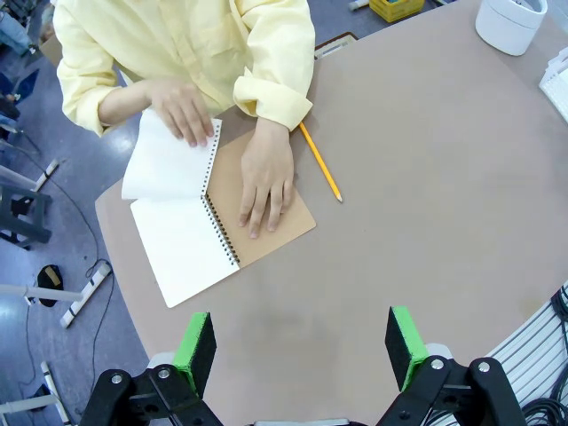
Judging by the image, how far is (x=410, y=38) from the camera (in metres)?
0.544

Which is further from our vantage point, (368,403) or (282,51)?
(282,51)

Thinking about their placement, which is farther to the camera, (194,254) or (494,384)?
(194,254)

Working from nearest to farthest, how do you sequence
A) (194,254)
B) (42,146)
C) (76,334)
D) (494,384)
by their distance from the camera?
1. (494,384)
2. (194,254)
3. (76,334)
4. (42,146)

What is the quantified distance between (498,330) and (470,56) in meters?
0.514

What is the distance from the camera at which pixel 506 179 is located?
448mm

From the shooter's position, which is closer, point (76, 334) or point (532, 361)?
point (532, 361)

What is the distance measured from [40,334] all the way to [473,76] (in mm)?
2471

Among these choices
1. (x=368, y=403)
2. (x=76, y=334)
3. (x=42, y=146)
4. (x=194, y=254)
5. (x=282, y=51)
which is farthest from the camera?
(x=42, y=146)

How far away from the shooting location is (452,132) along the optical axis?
1.591 ft

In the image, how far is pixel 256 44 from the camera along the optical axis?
470mm

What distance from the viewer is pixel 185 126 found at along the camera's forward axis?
1.556 feet

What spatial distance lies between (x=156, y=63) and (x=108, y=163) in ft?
4.684

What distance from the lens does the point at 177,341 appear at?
49.2cm

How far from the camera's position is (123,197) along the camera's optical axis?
53.5 cm

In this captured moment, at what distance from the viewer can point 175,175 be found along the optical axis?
1.759ft

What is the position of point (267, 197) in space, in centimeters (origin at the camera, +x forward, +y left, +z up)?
(49.4, 2.4, 3.0)

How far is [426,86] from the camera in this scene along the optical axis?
1.684 ft

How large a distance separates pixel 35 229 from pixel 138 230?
162.7cm

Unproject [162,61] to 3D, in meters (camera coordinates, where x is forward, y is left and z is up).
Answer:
(0.516, 0.221, 0.286)

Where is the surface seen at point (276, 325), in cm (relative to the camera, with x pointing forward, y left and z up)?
(46.9, 1.0, -16.4)

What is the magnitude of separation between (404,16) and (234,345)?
2032 mm

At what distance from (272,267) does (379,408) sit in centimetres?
27.8
